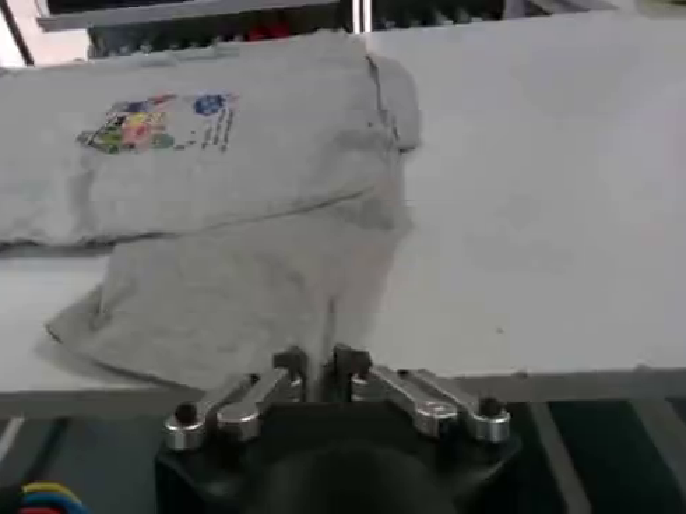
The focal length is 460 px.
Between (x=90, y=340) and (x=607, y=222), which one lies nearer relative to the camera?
(x=90, y=340)

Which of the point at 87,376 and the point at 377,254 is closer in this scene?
the point at 87,376

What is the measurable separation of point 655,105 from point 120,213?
43.8 centimetres

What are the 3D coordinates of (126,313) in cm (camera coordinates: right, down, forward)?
(-12.6, 3.3, 26.0)

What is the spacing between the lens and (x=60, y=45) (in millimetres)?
1881

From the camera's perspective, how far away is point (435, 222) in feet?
0.996

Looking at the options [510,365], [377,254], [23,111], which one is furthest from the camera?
[23,111]

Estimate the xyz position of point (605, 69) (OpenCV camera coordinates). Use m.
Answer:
(0.248, -0.178, 0.456)

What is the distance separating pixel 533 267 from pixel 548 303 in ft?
0.089

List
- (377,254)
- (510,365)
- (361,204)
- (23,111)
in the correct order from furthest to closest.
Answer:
(23,111), (361,204), (377,254), (510,365)

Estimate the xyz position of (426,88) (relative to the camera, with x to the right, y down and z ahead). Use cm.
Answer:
(8.0, -16.2, 45.4)

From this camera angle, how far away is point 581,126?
0.380 m

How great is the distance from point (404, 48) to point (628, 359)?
44.0 cm

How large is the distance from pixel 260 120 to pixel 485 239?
0.250 m

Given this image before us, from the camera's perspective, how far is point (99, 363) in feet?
0.802

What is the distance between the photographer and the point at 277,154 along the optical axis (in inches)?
15.11

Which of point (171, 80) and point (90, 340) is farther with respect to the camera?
point (171, 80)

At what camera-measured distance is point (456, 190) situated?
0.328 m

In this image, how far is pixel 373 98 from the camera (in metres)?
0.449

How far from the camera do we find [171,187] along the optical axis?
35.9cm

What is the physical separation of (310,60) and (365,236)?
327mm

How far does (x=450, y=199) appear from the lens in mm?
322

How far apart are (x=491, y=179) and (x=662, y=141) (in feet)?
0.458
